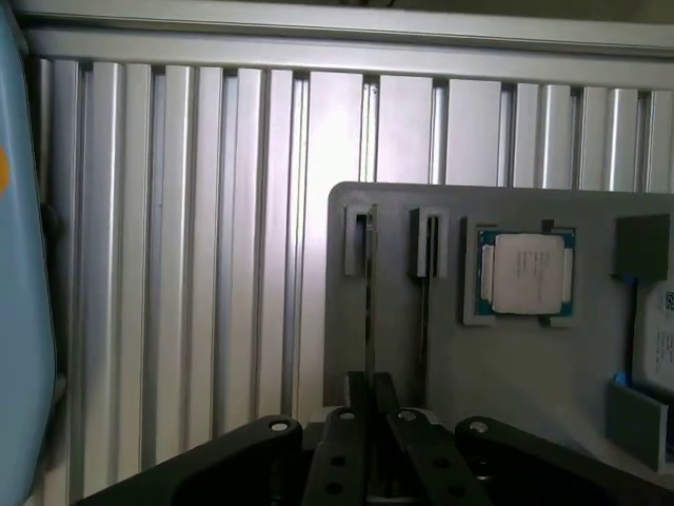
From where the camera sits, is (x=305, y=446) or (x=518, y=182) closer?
(x=305, y=446)

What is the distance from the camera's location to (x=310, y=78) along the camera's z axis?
0.771ft

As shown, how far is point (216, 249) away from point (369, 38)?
14.9cm

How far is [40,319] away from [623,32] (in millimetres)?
350

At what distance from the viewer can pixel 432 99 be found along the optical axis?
0.782ft

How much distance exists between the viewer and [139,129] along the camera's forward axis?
23.2cm

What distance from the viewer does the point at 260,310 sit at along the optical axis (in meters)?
0.235

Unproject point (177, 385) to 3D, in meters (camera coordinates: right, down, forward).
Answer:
(-0.090, 0.072, 0.233)

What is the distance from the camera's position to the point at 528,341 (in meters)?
0.230

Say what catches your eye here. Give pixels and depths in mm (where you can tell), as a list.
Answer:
- grey holder [527,423]
- ram [369,306]: 227 mm

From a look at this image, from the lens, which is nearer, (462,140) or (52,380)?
(52,380)

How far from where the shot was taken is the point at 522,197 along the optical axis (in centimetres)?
23.0

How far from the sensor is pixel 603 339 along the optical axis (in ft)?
0.760

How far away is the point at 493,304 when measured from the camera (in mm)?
216

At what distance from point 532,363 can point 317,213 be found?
14.7 centimetres

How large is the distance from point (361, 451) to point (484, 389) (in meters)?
0.163

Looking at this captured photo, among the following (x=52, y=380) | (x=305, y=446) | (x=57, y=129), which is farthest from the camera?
(x=57, y=129)

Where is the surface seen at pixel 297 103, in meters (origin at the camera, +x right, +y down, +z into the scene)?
(-0.022, -0.088, 0.237)
